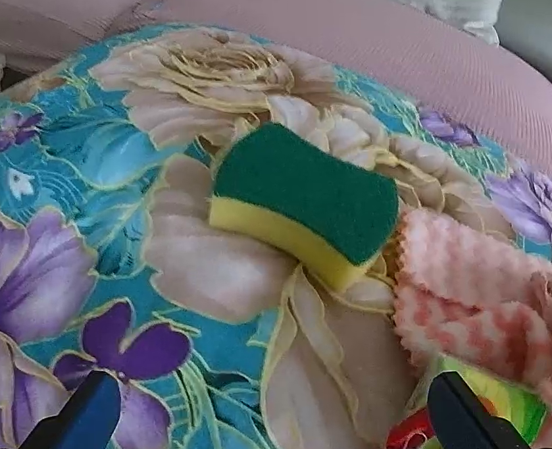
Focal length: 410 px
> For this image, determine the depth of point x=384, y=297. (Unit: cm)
21.5 centimeters
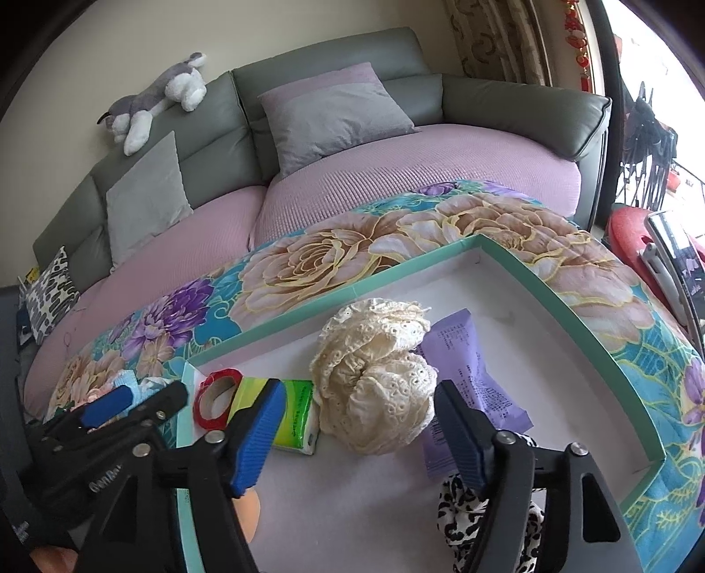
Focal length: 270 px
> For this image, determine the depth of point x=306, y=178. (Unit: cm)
56.3 centimeters
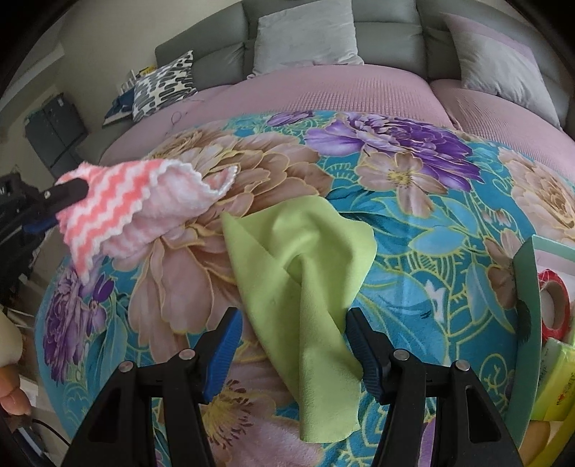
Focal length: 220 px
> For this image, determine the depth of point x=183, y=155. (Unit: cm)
29.1 centimeters
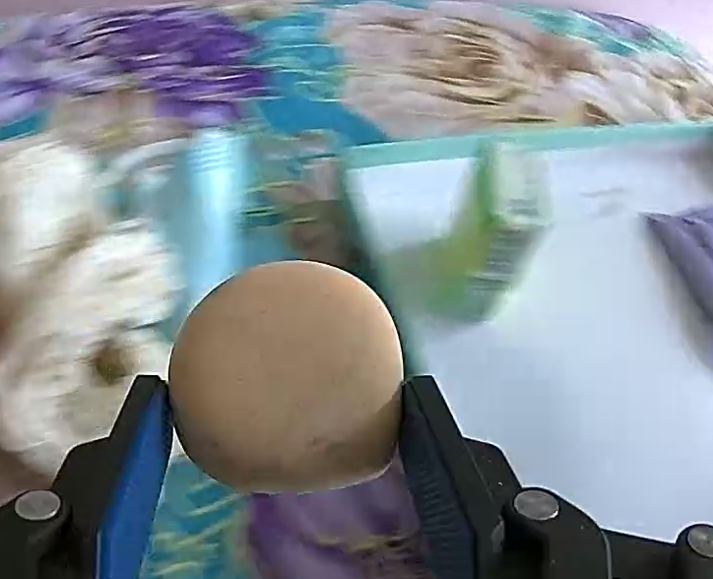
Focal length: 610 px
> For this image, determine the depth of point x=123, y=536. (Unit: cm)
8.0 centimeters
